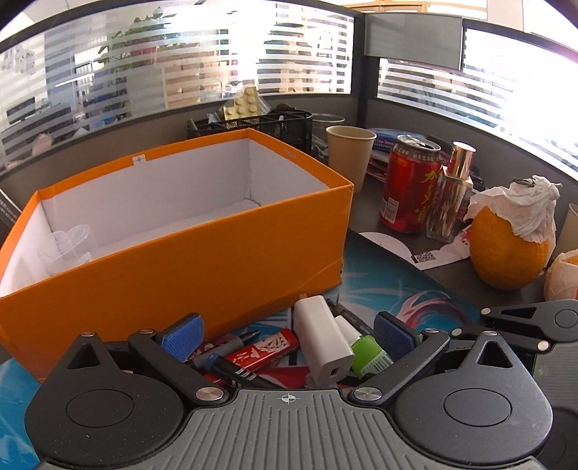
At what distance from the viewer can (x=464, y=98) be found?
0.37 m

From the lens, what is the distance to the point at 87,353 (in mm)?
71

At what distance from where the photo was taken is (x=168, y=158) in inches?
11.09

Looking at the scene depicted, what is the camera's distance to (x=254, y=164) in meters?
0.33

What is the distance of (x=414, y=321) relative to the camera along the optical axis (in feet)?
0.71

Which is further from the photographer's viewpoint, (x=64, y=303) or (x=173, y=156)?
(x=173, y=156)

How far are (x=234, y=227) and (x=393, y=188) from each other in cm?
22.2

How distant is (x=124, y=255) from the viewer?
0.402 feet

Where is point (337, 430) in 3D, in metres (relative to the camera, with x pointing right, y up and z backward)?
(0.010, -0.037, -0.046)

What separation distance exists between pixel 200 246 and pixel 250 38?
43.3cm

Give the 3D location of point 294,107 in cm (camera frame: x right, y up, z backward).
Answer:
(0.9, 28.7, -49.1)

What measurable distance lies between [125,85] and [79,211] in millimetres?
214

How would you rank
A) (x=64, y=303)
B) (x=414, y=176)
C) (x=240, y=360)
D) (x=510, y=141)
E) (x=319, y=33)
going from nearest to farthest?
(x=64, y=303), (x=240, y=360), (x=414, y=176), (x=510, y=141), (x=319, y=33)

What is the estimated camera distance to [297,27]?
0.40 m

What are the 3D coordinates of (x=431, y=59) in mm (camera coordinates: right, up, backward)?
(276, 373, -376)

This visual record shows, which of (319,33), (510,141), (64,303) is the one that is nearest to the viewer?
(64,303)

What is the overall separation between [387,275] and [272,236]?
0.15 m

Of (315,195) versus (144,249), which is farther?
(315,195)

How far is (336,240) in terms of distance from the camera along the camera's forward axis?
20.9 cm

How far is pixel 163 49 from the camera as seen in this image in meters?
0.30

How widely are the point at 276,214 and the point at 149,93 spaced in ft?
1.17

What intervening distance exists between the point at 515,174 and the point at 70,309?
600 millimetres

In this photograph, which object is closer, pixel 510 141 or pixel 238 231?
pixel 238 231
